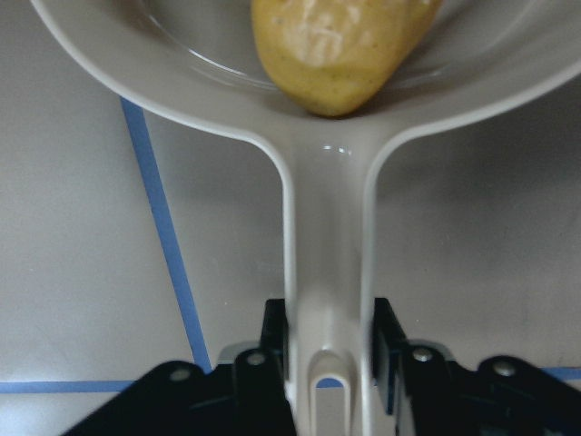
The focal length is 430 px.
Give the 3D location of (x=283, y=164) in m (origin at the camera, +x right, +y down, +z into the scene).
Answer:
(-0.005, -0.017, 0.141)

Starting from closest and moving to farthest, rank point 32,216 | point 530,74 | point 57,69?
1. point 530,74
2. point 57,69
3. point 32,216

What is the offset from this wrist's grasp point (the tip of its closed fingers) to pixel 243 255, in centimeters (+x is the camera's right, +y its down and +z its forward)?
(-4.1, -1.8, 7.1)

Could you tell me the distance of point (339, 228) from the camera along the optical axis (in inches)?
6.05

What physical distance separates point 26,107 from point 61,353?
15.5 cm

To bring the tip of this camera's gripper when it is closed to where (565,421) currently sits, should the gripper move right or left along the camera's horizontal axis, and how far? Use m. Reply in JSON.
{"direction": "right", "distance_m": 0.043}

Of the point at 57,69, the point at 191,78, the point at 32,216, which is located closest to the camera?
the point at 191,78

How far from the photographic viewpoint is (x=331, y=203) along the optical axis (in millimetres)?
154

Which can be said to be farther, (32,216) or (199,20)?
(32,216)

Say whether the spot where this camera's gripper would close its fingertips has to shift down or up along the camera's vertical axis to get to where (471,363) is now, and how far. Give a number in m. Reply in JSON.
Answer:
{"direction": "down", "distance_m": 0.045}

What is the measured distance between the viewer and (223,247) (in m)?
0.229

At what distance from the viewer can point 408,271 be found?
0.224m

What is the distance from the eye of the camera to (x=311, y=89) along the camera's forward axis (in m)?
0.149

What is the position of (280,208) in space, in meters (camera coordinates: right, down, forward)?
(-0.009, -0.004, 0.220)

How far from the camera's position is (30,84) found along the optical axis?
206mm

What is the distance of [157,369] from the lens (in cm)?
10.5

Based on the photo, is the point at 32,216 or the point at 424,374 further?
the point at 32,216

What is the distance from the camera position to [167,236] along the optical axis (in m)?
0.230

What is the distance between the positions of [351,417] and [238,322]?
4.29 inches

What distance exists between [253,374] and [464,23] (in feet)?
0.509

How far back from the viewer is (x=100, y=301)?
0.826 ft

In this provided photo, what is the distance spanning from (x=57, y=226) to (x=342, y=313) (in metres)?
0.172

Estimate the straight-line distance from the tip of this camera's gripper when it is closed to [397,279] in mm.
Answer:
80

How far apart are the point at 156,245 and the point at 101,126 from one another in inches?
2.67

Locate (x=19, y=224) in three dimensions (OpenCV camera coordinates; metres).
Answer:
(-0.156, 0.004, 0.237)

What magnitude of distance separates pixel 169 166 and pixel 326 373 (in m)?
0.128

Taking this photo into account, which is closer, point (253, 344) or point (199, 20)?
point (253, 344)
